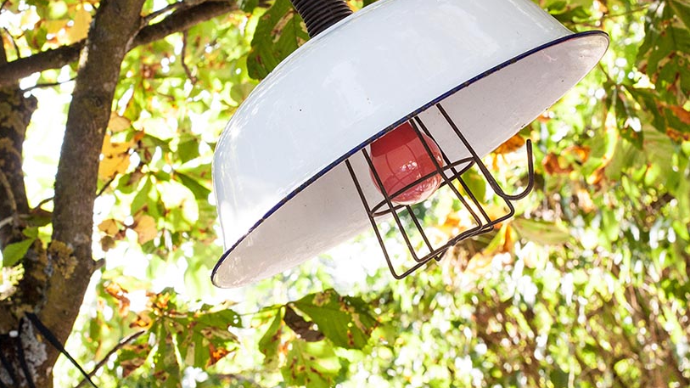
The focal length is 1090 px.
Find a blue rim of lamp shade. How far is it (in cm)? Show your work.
Pixel: (395, 126)
Opposite edges: (211, 275), (598, 30)
Apparent size = sqrt((598 - 211)^2 + (275 - 30)^2) = 458 px
True size: about 32.9 cm
Distance = focal length * true size / apparent size = 1090 * 32.9 / 458 = 78.3 cm
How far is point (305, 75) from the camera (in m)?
0.82
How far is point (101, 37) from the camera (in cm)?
149.2
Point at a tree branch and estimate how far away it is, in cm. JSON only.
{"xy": [69, 58], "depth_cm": 171.0}
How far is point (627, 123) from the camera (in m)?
1.85
